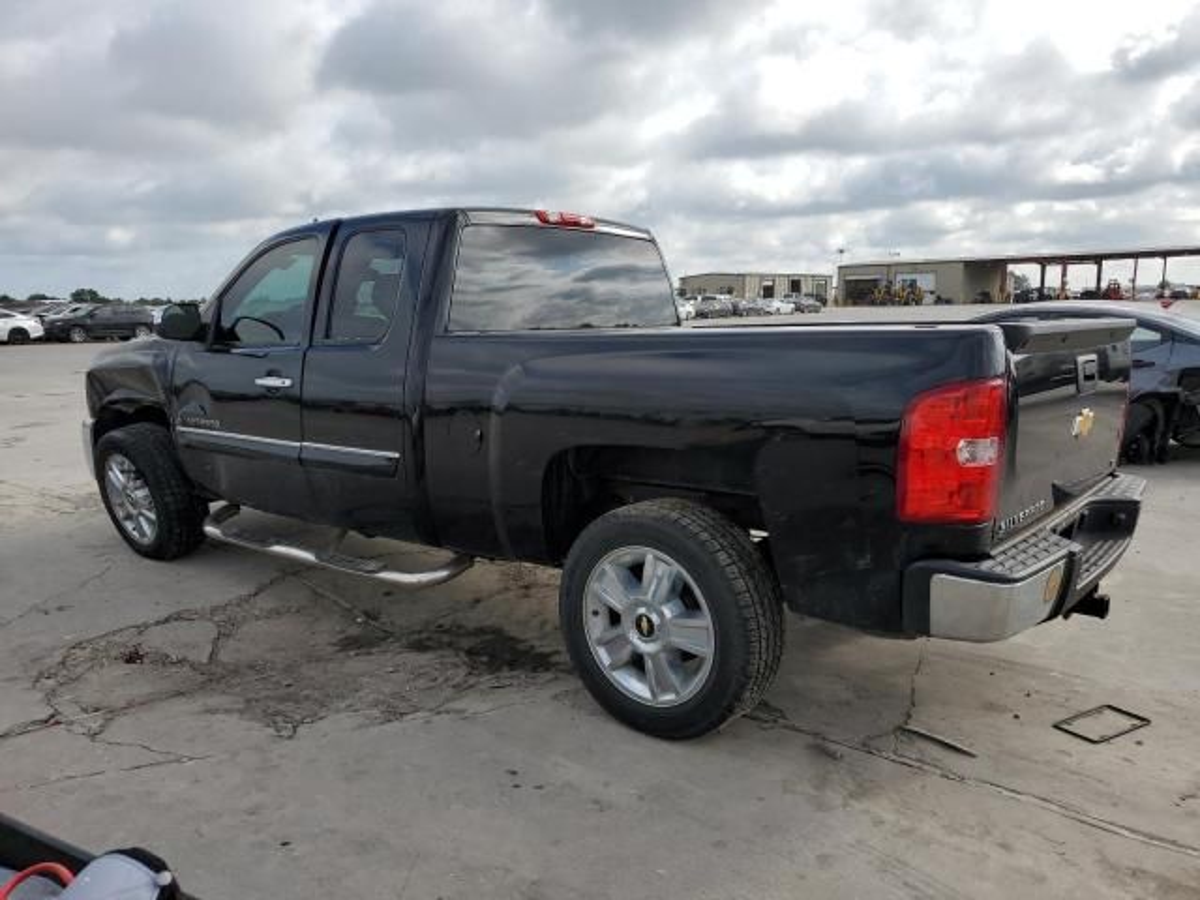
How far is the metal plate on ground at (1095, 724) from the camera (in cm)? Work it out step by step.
Opposite edges: (1052, 726), (1151, 722)
True span ≈ 36.9 cm
Apparent span = sqrt((1151 - 1052)^2 + (726 - 722)^2) = 99 px
Focal length ≈ 970 px
Depth = focal length * true span / apparent span = 970 * 36.9 / 99 = 361.5 cm
